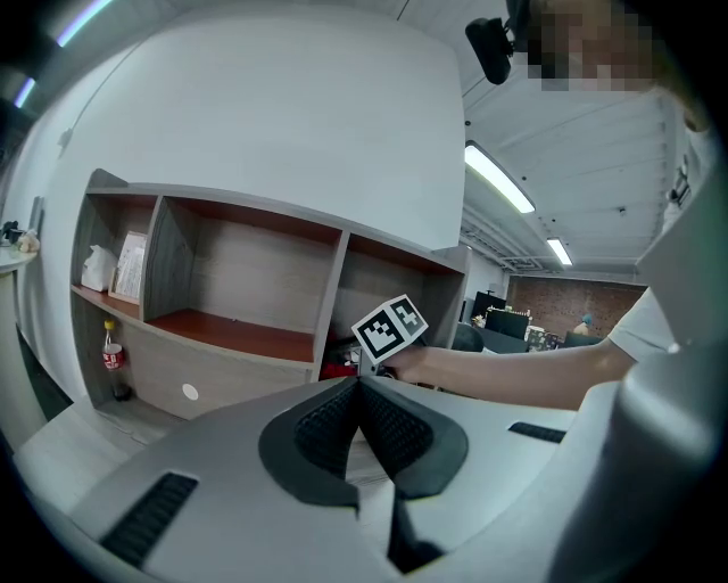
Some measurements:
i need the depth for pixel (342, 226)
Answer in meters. 0.238 m.
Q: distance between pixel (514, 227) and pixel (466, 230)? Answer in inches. 40.7 in.
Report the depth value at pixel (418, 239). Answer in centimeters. 42.7 cm.
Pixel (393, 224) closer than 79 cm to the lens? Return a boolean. True
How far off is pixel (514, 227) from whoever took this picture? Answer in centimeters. 250.2 cm.
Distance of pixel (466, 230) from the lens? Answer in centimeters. 336.6 cm.
